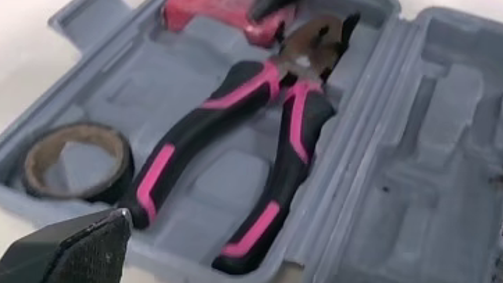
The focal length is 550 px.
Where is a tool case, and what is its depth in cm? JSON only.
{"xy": [391, 233], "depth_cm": 21.1}
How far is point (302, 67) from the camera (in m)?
0.257
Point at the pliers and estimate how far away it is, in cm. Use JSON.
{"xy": [303, 64], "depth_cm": 25.8}
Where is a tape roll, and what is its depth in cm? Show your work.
Pixel: (81, 161)
Opposite edges: (25, 157), (133, 166)
Size in pixels = sqrt((133 - 25)^2 + (166 - 157)^2) = 108 px
Actual size: about 4.2 cm
Depth = focal length * actual size / size in pixels = 550 * 4.2 / 108 = 21.4 cm
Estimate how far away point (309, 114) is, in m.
0.233
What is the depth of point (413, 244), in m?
0.210
